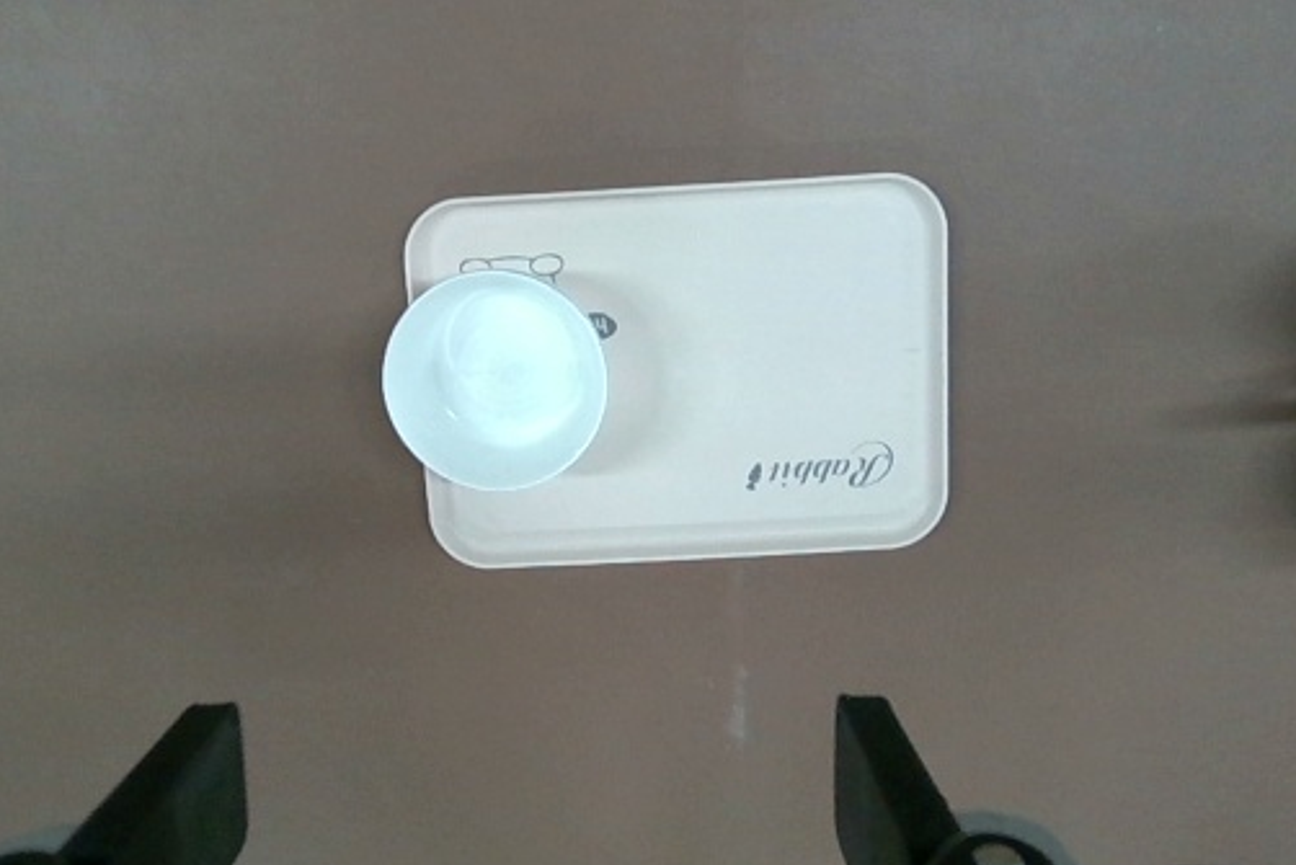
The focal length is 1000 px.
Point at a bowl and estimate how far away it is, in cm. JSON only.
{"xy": [499, 380], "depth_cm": 57.1}
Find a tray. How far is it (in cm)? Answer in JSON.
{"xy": [806, 331], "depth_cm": 57.8}
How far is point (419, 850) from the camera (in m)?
0.645
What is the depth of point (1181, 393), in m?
0.581
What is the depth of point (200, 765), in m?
0.135
